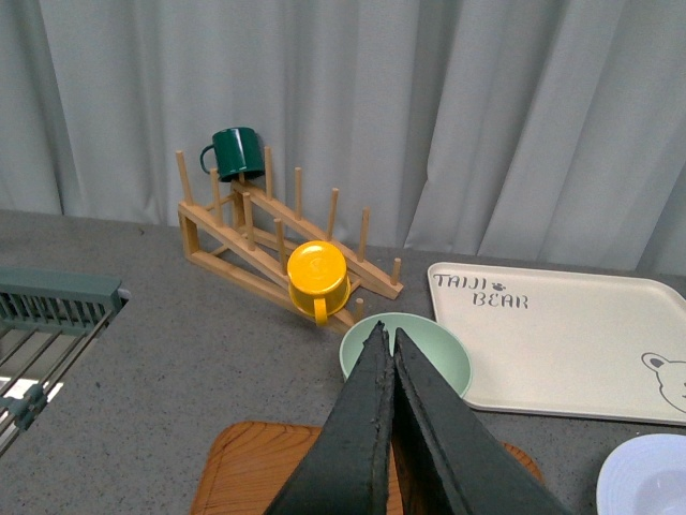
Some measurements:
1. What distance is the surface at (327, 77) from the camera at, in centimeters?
60.3 cm from the camera.
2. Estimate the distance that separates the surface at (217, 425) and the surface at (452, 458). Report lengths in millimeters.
The distance is about 407 mm.
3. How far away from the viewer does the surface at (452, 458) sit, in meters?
Depth: 0.062 m.
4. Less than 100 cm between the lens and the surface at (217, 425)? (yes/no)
Yes.
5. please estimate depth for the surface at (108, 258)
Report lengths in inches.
Around 25.9 in.
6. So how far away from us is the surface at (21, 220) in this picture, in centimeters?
73.8 cm, roughly.
